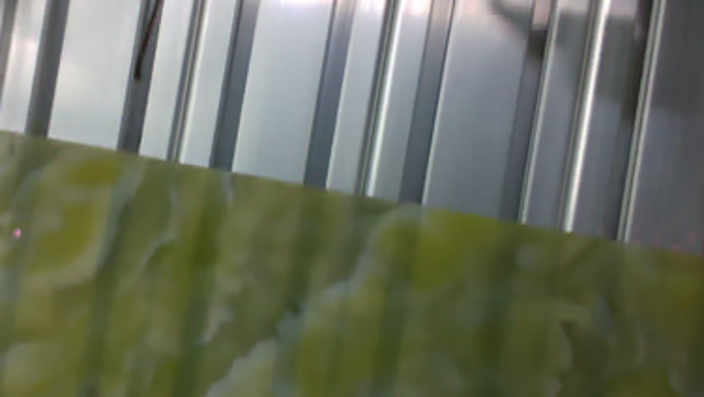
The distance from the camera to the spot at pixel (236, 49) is 13.8 inches.
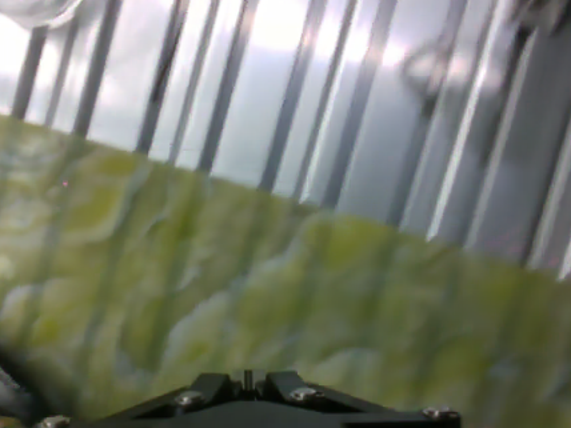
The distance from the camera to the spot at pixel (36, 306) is 14.4 inches.
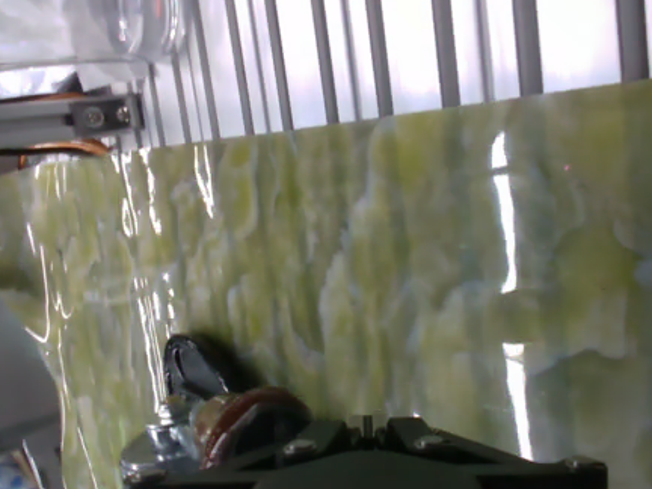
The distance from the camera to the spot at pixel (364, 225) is 13.2 inches.
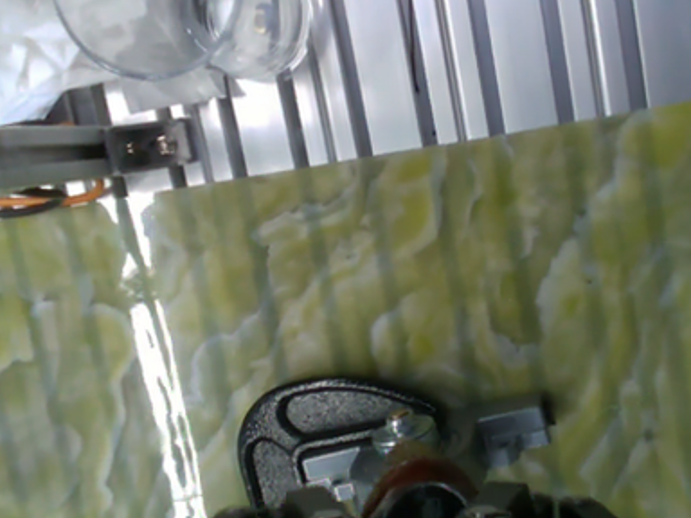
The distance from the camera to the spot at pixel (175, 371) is 21.3 inches.
